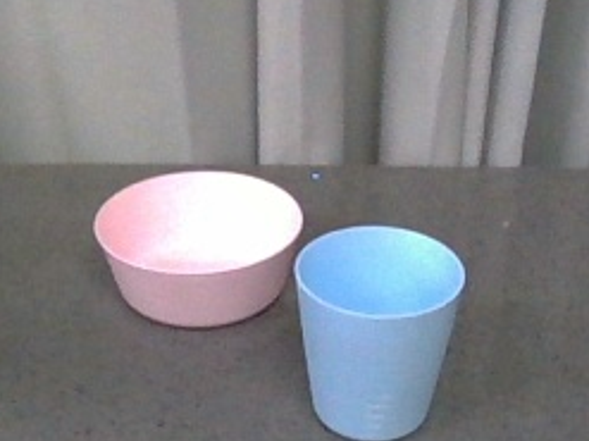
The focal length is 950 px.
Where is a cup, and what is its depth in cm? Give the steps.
Pixel: (377, 287)
Edge pixels: (380, 227), (380, 439)
Span in pixels = 439 - 227 = 212 px
True span ~ 10.3 cm
Distance from the camera = focal length * true span / span in pixels = 950 * 10.3 / 212 = 46.2 cm
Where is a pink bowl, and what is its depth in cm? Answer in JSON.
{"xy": [199, 244], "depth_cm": 60.5}
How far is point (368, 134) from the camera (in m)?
0.724
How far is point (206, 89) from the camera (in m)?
0.690
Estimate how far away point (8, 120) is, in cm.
72.8
